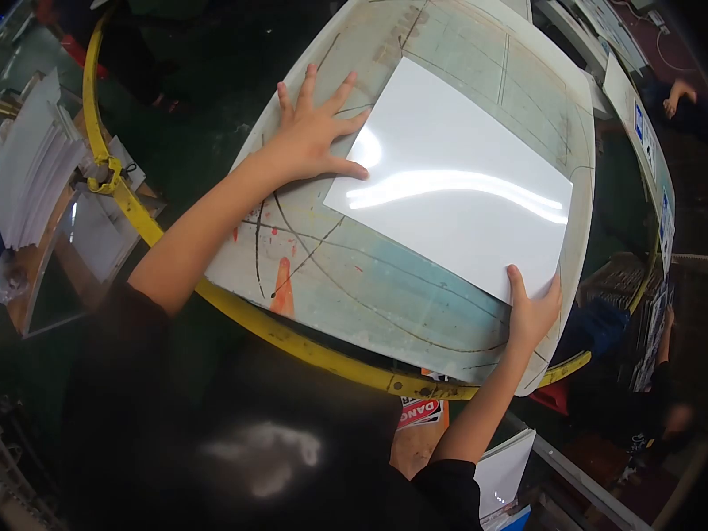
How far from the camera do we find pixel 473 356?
362mm

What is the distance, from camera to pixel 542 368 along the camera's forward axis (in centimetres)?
38.1

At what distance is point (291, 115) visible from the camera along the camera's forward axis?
0.883ft

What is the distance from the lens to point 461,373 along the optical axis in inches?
14.32

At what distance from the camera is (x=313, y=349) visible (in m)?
0.455

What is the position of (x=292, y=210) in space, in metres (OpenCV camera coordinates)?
(-0.069, -0.063, 0.301)

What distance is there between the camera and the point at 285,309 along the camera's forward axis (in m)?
0.305

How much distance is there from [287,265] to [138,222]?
13.81 inches

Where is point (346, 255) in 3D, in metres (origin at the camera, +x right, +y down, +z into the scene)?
(-0.008, -0.011, 0.314)

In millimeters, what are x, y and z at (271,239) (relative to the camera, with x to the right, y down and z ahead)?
(-93, -30, 298)

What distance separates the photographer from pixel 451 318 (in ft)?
1.124

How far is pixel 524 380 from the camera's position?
14.73 inches

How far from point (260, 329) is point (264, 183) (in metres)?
0.292

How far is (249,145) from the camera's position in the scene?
287 mm

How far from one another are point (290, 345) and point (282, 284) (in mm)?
190
